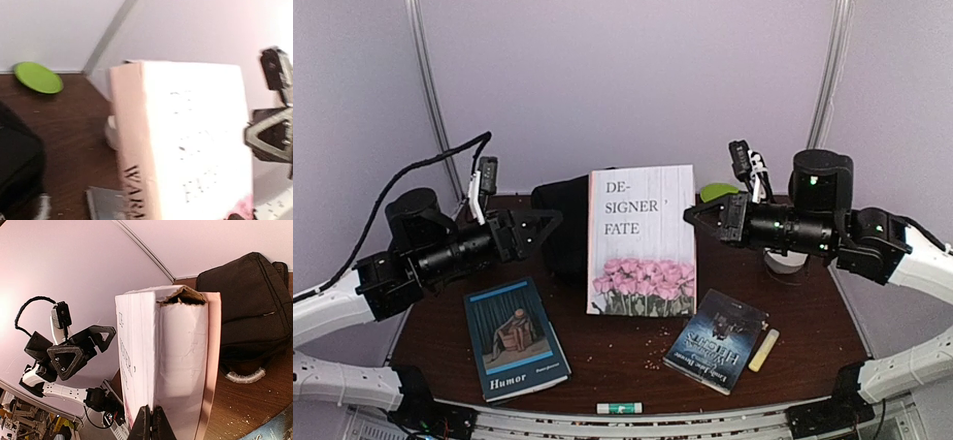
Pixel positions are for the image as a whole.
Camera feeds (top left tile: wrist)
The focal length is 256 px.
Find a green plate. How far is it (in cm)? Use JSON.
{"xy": [37, 77], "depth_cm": 76.6}
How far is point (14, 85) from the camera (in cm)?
68.3
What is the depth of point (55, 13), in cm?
72.1
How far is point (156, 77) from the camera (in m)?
0.161
